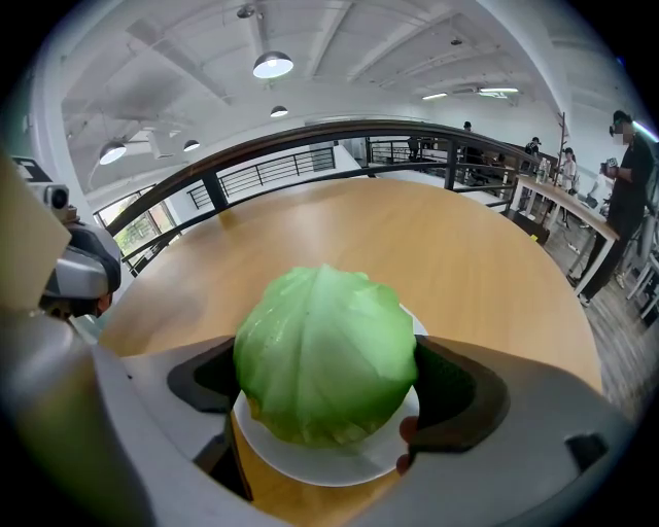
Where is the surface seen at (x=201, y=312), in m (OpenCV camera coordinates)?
(-0.165, 0.070, 0.162)

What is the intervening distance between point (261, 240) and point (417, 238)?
0.894ft

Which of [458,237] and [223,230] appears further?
[223,230]

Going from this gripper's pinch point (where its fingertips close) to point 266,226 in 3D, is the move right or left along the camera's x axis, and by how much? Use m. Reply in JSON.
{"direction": "left", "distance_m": 0.131}

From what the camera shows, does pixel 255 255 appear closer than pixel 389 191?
Yes

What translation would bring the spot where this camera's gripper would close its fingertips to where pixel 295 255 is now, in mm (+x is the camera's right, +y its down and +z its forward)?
(-42, -57, 118)

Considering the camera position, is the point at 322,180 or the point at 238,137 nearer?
the point at 322,180

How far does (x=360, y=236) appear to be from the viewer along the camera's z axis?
239 millimetres

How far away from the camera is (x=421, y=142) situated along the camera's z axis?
3.719 metres

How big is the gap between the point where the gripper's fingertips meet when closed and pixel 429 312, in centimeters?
10.3

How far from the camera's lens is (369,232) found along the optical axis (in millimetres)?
244

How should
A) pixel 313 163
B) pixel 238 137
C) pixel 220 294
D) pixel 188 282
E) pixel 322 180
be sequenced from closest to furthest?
pixel 220 294
pixel 188 282
pixel 322 180
pixel 238 137
pixel 313 163

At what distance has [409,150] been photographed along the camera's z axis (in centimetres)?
436.4

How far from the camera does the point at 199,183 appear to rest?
14.767 feet

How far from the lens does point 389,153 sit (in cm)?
529.5

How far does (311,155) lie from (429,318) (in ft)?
22.631

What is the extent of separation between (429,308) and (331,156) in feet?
24.036

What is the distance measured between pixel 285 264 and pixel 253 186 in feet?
21.607

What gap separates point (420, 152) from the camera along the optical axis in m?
3.850

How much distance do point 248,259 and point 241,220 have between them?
0.231 m

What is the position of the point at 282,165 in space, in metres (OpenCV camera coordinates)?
(-1.782, -3.673, 5.400)

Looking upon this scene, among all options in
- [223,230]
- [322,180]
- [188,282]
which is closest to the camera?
[188,282]

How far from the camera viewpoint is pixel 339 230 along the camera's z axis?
26.4 cm

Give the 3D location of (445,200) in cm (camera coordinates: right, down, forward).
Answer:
(28.6, -14.3, 31.2)

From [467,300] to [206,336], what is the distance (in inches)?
11.04

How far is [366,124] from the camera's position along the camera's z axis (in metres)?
0.552
